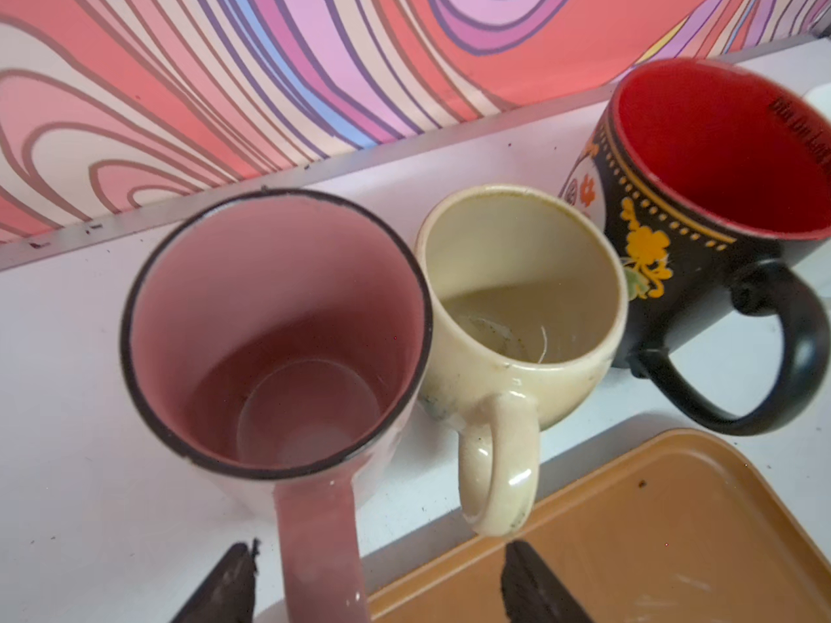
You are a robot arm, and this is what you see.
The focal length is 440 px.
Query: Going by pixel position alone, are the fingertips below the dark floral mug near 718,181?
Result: Yes
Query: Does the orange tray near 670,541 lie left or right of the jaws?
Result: Right
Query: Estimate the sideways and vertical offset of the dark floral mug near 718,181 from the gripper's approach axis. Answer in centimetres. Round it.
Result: Right by 18cm; up by 5cm
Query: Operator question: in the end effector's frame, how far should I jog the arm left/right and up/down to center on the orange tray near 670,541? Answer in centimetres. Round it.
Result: Right by 14cm; down by 9cm
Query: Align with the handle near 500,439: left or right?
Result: Right
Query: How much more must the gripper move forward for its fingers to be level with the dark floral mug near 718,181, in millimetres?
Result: 166mm
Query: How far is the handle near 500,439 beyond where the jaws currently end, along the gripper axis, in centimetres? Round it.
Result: 6cm
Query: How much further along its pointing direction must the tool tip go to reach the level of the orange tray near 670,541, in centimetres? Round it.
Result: 8cm
